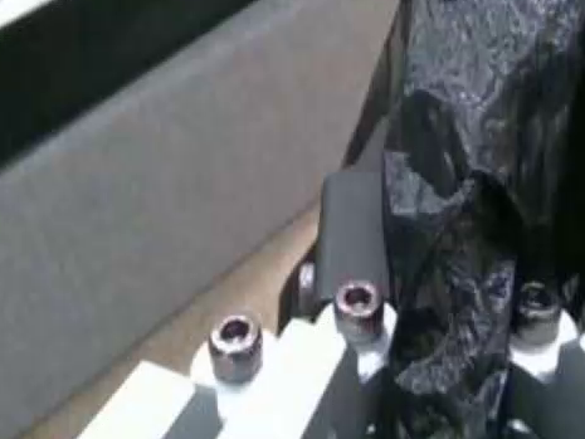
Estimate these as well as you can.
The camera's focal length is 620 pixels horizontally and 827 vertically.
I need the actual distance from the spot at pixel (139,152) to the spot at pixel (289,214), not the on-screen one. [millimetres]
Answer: 190 mm
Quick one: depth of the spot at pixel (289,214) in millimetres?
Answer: 641 mm
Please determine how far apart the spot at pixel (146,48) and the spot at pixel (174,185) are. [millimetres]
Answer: 91 mm
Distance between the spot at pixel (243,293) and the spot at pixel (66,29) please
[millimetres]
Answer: 246 mm
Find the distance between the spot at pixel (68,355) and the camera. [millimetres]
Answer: 515 mm
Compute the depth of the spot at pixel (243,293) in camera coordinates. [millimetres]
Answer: 593 mm
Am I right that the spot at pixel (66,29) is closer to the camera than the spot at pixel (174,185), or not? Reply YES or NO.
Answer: YES
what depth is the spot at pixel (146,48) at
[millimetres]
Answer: 482 mm
